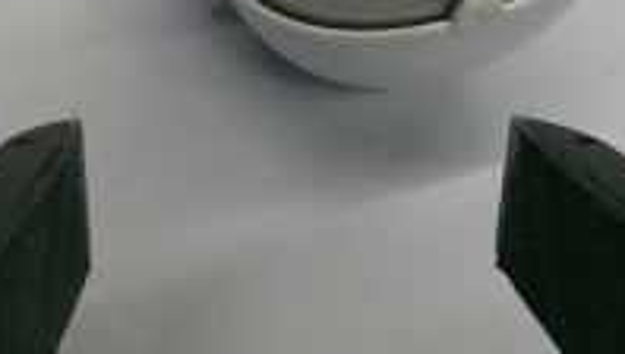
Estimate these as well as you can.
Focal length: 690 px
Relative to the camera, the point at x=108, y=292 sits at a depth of 13 centimeters.
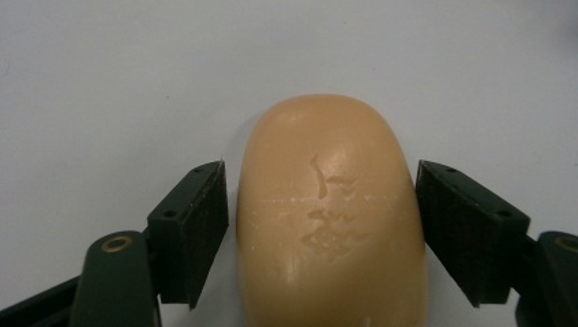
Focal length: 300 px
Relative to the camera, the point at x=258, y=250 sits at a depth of 8 centimeters.
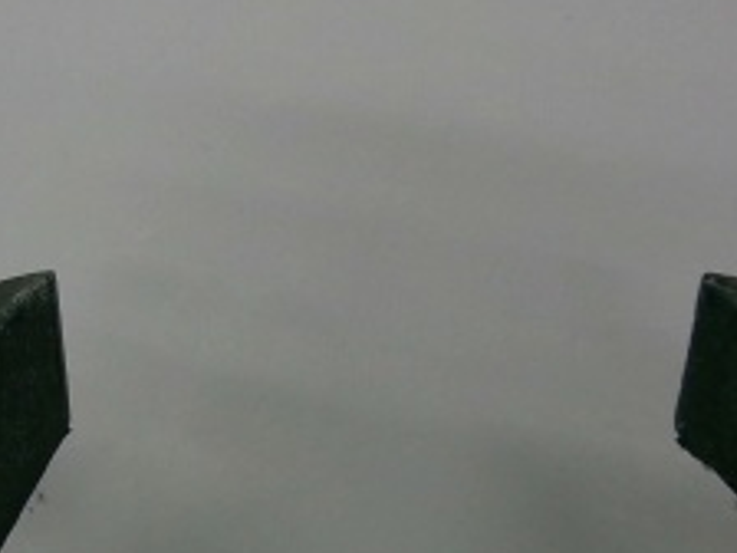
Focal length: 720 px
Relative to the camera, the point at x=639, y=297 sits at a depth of 14 centimeters.
